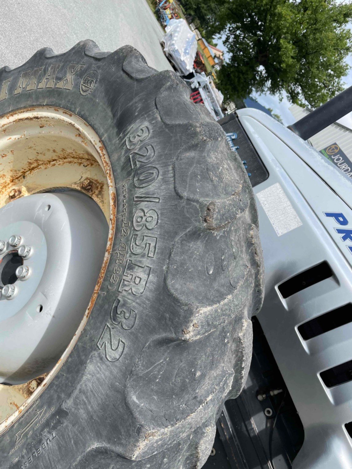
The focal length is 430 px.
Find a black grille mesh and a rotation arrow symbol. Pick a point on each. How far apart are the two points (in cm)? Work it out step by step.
Black grille mesh: pixel (245, 149), depth ≈ 156.6 cm
Rotation arrow symbol: pixel (29, 424), depth ≈ 81.6 cm
Gap across the image ≈ 84.9 cm
Depth gap = 156.6 - 81.6 = 75.0 cm
Total distance = sqrt(gap across the image^2 + depth gap^2) = sqrt(84.9^2 + 75.0^2) = 113.3 cm
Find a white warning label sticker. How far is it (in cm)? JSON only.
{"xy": [279, 209], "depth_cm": 131.0}
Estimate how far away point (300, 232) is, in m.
1.233
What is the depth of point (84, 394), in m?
0.779
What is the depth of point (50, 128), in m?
1.059
